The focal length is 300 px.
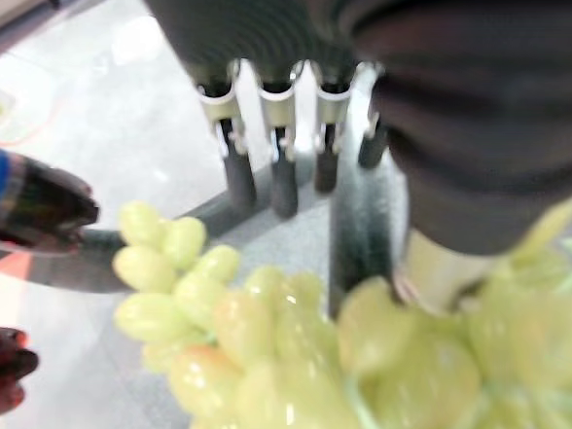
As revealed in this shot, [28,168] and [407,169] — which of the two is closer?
[407,169]

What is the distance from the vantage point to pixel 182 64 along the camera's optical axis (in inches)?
3.48

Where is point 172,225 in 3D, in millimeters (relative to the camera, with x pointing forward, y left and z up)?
(175, 64, -7)

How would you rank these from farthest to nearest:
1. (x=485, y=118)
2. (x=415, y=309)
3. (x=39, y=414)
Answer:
(x=39, y=414) → (x=415, y=309) → (x=485, y=118)

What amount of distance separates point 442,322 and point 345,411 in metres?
0.049

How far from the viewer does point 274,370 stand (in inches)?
4.23

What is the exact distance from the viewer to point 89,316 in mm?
668

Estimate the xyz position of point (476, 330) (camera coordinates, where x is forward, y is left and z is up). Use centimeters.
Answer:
(10.4, -6.8, -4.2)

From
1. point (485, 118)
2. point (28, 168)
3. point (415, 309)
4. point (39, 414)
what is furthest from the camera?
point (39, 414)

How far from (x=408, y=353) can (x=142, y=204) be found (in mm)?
155

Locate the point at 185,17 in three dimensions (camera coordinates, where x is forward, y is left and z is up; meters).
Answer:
(0.070, 0.022, 0.043)

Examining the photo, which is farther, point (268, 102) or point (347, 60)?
point (268, 102)

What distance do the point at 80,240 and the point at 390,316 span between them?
246 mm

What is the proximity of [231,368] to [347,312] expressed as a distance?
0.162 ft

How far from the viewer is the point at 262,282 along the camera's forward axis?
0.442 feet

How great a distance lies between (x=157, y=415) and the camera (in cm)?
53.2

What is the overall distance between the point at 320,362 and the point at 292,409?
1.8cm

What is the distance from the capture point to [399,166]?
65 mm

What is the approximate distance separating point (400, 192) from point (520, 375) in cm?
12.7

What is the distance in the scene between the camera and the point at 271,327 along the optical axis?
0.394 feet

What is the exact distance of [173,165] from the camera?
82.8 cm

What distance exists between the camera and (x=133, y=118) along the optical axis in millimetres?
974

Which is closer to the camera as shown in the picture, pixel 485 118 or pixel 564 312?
pixel 485 118
